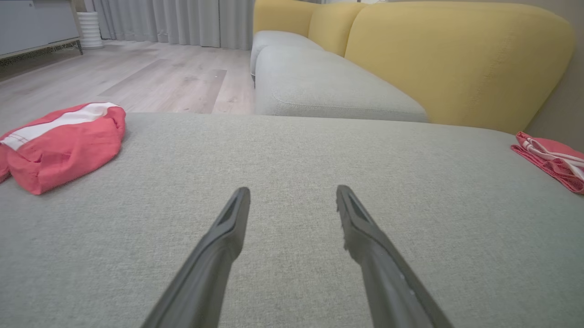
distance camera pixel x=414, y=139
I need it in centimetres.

roughly 41.1 cm

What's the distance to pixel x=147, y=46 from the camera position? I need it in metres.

roughly 2.897 m

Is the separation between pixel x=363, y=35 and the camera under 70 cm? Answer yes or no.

no

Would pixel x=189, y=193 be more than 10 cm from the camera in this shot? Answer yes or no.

yes

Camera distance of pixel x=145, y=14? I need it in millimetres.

roughly 3008 mm

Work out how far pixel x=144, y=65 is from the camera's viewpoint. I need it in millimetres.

roughly 2071 mm

